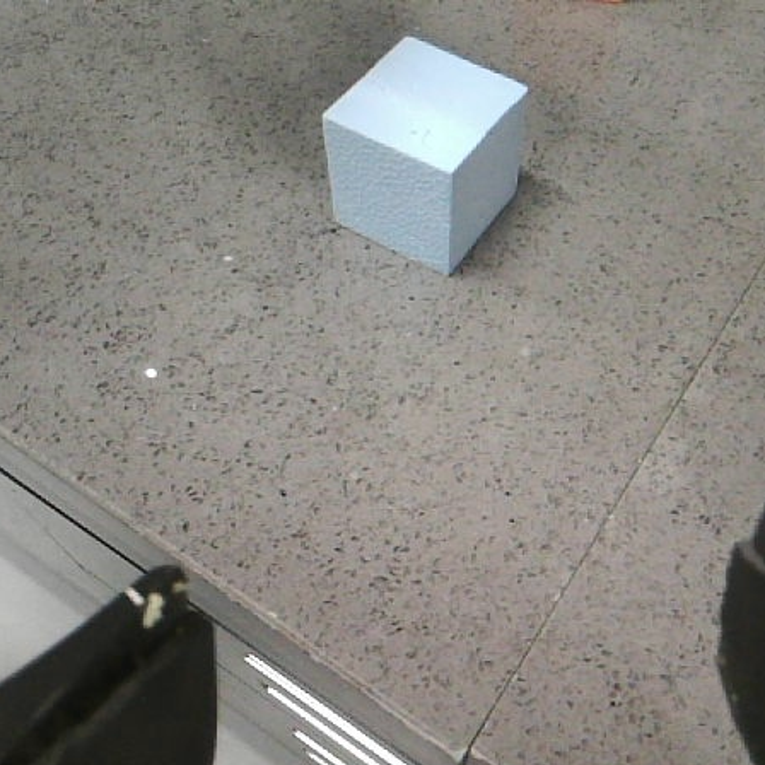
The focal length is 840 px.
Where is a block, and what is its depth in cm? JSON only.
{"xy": [424, 137], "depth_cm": 32.0}
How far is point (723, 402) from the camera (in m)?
0.33
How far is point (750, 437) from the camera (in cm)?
32.2
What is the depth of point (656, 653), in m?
0.28
